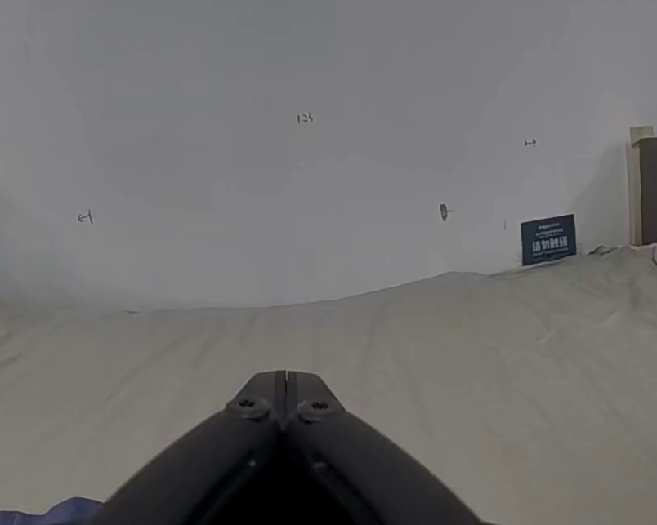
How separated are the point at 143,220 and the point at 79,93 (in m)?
0.40

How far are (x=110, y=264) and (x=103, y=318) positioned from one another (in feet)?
0.58

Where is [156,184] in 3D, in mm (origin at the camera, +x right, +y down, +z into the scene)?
(-455, -199, 1155)

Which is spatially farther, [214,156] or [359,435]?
[214,156]

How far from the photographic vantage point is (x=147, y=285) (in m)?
1.22

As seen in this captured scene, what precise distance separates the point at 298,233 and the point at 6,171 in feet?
2.93

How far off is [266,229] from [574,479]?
0.93 m

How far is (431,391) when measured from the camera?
0.67 meters

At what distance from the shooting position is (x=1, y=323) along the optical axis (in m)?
1.02

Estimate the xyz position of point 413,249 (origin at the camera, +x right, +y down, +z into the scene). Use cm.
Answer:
(22.4, -3.1, 122.1)

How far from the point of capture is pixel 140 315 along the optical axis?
1118 millimetres

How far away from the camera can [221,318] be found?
1089mm

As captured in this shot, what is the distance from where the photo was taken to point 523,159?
118.2cm

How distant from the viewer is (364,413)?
62.9 centimetres

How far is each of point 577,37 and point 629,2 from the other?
262 mm

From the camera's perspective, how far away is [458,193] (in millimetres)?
1195

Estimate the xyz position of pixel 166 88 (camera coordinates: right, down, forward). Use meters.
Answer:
(-0.425, -0.449, 1.098)

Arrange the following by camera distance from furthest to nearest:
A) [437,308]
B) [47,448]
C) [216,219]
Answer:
[216,219] > [437,308] > [47,448]

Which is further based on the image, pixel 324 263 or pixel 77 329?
pixel 324 263

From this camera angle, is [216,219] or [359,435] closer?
[359,435]

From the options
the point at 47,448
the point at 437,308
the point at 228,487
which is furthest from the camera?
the point at 437,308

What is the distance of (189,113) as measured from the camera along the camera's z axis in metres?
1.12

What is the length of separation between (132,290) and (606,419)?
114.2 centimetres
